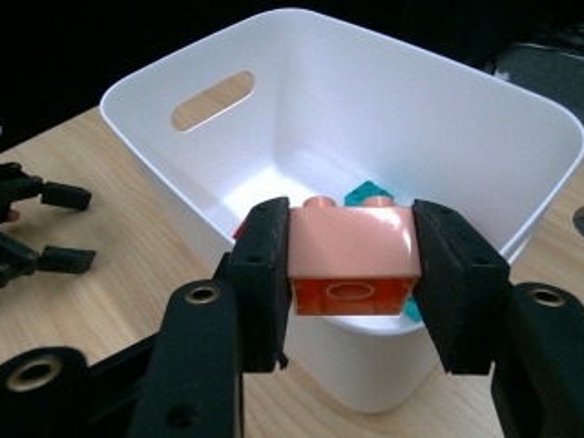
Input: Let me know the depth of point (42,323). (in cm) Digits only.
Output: 34.0
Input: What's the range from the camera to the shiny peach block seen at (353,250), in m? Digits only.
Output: 0.097
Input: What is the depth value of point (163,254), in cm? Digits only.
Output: 36.9
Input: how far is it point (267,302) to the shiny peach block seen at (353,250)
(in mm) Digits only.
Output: 30
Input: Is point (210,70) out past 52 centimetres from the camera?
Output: No.
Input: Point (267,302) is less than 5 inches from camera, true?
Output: Yes.
